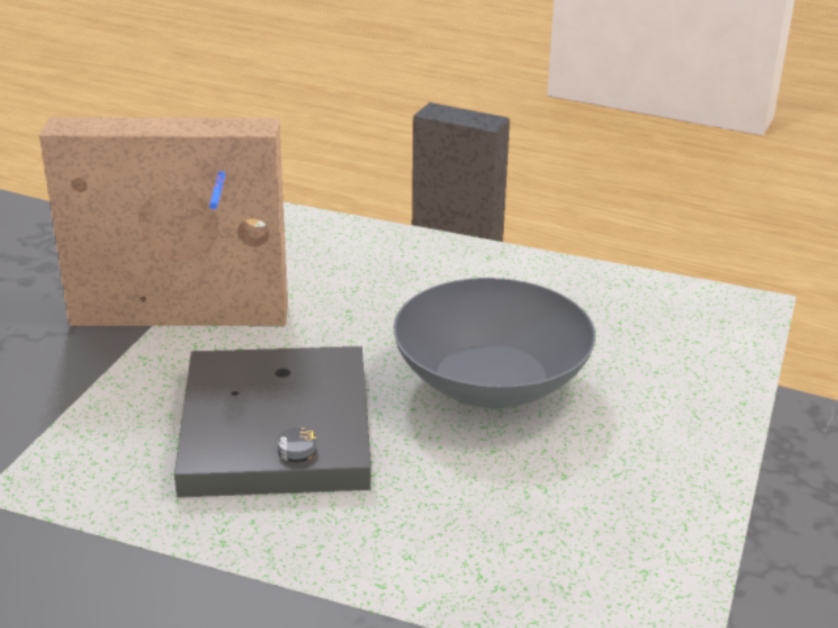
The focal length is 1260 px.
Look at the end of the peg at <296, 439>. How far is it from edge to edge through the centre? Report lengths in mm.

19

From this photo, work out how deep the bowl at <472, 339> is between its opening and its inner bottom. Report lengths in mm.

30

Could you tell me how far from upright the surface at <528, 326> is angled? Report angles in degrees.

44

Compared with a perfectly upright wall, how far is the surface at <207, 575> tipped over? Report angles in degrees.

90

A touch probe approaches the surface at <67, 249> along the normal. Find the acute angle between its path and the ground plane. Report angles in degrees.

0

